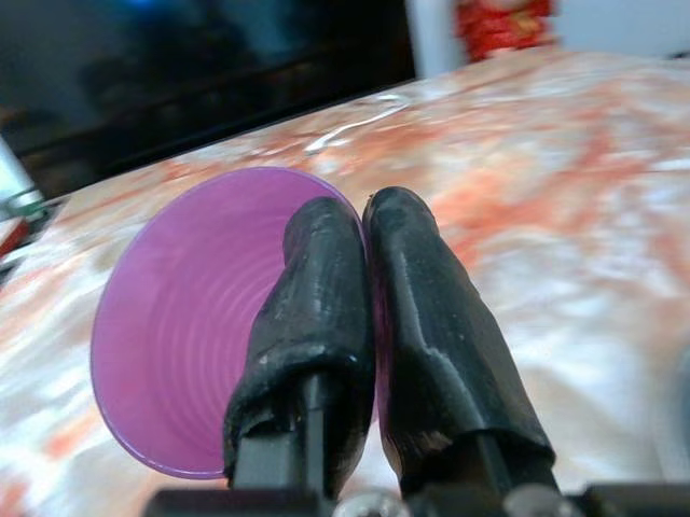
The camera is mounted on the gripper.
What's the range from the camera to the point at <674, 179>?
Around 34.5 cm

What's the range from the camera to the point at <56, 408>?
Around 28.7 cm

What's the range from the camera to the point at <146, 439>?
Around 10.5 cm

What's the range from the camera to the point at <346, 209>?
Around 9.2 cm

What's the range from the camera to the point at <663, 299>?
Around 24.7 cm

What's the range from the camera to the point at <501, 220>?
Around 35.0 cm

